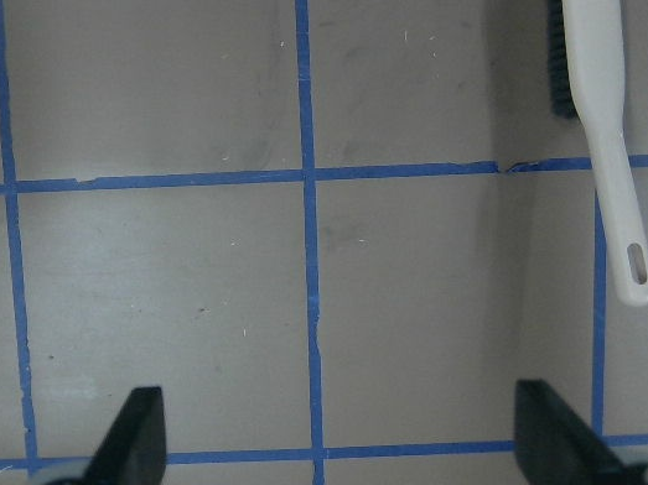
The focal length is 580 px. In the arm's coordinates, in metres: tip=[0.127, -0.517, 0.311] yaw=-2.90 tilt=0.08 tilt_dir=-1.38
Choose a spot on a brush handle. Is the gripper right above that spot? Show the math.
Brush handle: pixel (627, 244)
Spot straight below the gripper: (309, 250)
Gap right in the picture ~ 0.217 m
Gap up in the picture ~ 0.010 m
Picture right, in the arm's axes = (cos(yaw), sin(yaw)) = (cos(-2.90), sin(-2.90)) = (-0.971, -0.239)
Picture up, in the arm's axes = (-sin(yaw), cos(yaw)) = (0.239, -0.971)
Move = gap right * picture right + gap up * picture up = 0.217 * (-0.971, -0.239) + 0.010 * (0.239, -0.971) = (-0.208, -0.062) m
Goal = tip + move = (0.127, -0.517) + (-0.208, -0.062) = (-0.081, -0.579) m
Length of the move = sqrt((-0.208)**2 + (-0.062)**2) = 0.217 m
Lined up (within 0.02 m)? 0.217 >= 0.02, so no
